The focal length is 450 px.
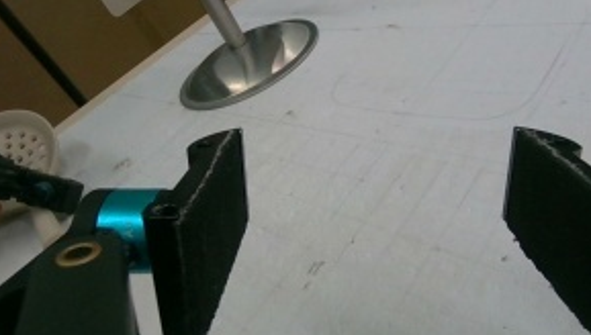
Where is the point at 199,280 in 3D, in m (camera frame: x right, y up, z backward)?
(-0.015, -0.018, -0.074)

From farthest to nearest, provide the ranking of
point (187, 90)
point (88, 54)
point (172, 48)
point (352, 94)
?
point (88, 54) → point (172, 48) → point (187, 90) → point (352, 94)

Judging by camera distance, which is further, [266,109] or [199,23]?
[199,23]

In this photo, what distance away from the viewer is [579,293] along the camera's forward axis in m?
0.07

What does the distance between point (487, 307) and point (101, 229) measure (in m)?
0.14

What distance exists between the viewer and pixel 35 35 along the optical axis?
1.72 m

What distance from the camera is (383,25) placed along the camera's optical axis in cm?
36.5

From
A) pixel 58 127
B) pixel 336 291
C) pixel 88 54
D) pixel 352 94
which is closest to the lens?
pixel 336 291

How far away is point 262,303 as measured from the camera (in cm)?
20.9

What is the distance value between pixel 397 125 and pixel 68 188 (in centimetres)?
24.9

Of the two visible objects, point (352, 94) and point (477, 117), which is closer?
point (477, 117)

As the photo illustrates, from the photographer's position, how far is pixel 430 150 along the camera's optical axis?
23.2cm

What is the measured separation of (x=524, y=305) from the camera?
155 millimetres

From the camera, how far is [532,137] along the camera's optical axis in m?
0.09

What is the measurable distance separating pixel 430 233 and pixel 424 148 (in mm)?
58

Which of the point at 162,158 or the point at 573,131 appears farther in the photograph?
the point at 162,158

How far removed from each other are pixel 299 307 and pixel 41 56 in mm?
1900

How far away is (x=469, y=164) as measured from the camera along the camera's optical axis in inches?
8.38

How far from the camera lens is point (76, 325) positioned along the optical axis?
0.171 feet

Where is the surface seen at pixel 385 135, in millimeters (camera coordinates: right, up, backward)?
(53, 19, -257)

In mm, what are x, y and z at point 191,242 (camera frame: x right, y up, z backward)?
(-16, -11, -71)

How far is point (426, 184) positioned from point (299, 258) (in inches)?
2.83

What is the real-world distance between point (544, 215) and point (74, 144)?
0.47 metres
